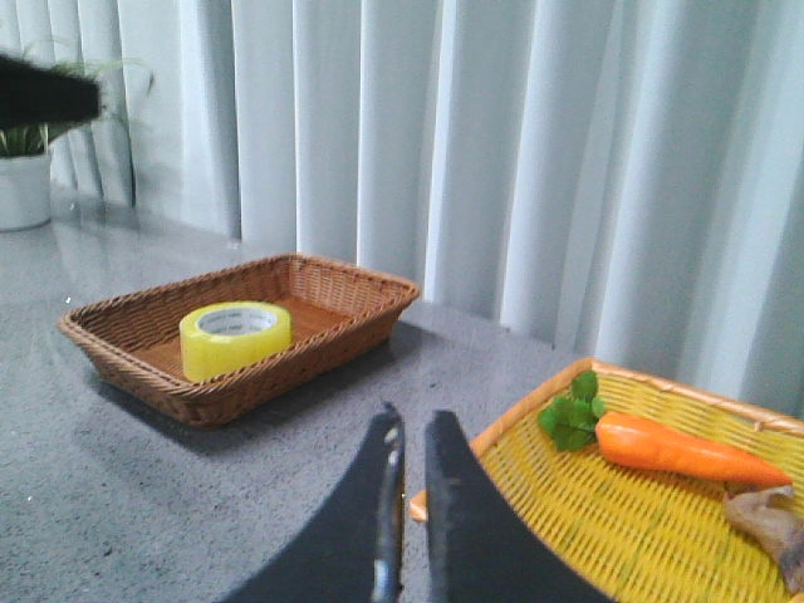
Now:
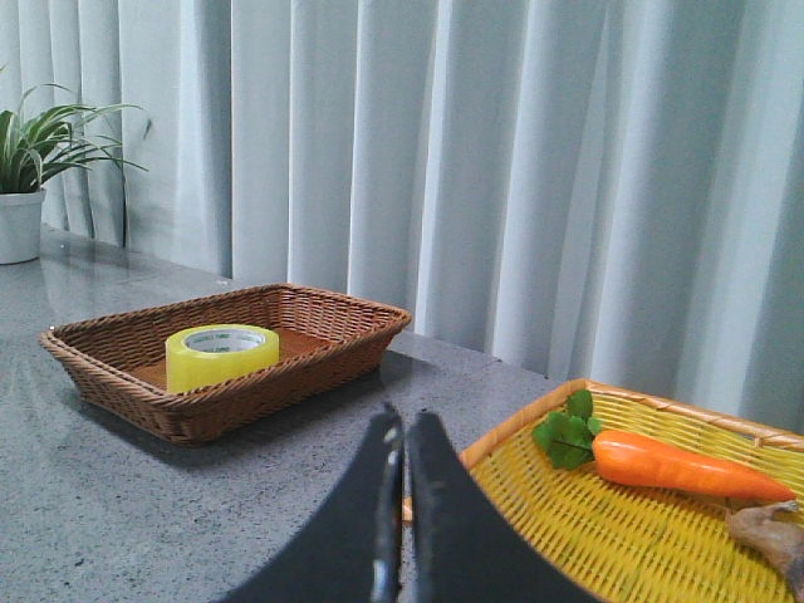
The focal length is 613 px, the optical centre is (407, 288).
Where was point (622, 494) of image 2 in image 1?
[623, 475]
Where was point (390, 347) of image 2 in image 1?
[399, 318]
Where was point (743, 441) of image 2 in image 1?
[743, 425]
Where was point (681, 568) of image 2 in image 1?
[678, 552]
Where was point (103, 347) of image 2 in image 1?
[119, 327]
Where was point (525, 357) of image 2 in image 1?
[533, 325]
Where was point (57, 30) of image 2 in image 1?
out of view
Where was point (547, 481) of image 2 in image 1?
[551, 464]
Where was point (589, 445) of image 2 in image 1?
[593, 427]
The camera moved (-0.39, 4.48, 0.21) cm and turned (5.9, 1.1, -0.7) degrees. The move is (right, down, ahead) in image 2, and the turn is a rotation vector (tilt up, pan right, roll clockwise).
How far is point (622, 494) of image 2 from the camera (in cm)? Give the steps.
Same point in image 1: (623, 475)
Lens distortion: small
Without the rotation = (623, 475) rotated by (-5.9, -1.1, 0.7) degrees = (615, 548)
Shift in y = 548 − 494 = 54 px
Pixels from centre = 548 − 288 = 260 px
Depth = (focal length × move down − pixels from centre × move ahead) / shift = (613 × 4.48 − 260 × 0.21) / 54 = (2746.24 − 54.6) / 54 = 2691.64 / 54 = 49.8 cm
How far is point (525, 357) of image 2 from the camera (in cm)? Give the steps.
Same point in image 1: (533, 325)
Lens distortion: small
Without the rotation = (533, 325) rotated by (-5.9, -1.1, 0.7) degrees = (521, 390)
Shift in y = 390 − 357 = 33 px
Pixels from centre = 390 − 288 = 102 px
Depth = (focal length × move down − pixels from centre × move ahead) / shift = (613 × 4.48 − 102 × 0.21) / 33 = (2746.24 − 21.42) / 33 = 2724.82 / 33 = 82.6 cm
